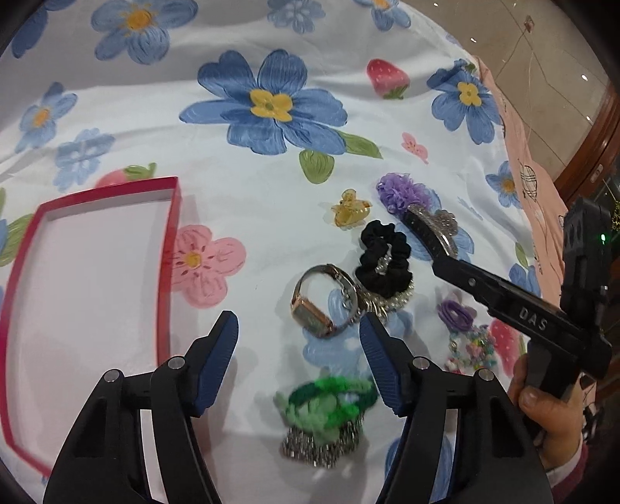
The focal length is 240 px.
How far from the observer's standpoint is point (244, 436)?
12.8cm

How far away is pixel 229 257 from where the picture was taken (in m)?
0.20

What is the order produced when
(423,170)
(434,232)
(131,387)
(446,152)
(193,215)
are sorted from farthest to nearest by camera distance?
1. (446,152)
2. (423,170)
3. (434,232)
4. (193,215)
5. (131,387)

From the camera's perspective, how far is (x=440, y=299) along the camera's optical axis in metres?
0.23

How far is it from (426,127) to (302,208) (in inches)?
17.07

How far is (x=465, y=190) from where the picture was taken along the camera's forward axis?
449 mm

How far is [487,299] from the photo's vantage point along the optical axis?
4.71 inches

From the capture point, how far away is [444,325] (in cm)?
21.7

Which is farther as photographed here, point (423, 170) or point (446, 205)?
point (423, 170)

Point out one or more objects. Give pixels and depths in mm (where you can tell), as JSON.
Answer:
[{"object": "watch", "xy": [316, 306]}, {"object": "floral sheet", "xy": [240, 193], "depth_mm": 241}, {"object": "black scrunchie", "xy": [383, 257], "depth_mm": 223}, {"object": "purple ruffle", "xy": [403, 192], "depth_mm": 292}, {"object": "green tie", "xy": [329, 399]}, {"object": "purple coil", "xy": [457, 313], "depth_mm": 220}]

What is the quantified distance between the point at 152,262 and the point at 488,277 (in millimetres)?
265

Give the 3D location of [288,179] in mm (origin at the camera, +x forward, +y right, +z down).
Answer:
(267, -12, -87)

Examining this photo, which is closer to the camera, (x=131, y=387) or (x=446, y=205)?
(x=131, y=387)

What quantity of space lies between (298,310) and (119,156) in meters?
0.29

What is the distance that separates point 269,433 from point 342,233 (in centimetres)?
19.9

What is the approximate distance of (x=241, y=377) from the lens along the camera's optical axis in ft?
0.50

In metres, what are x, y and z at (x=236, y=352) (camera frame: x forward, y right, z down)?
(0.163, -0.047, 0.073)

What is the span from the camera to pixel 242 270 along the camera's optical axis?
20.0cm
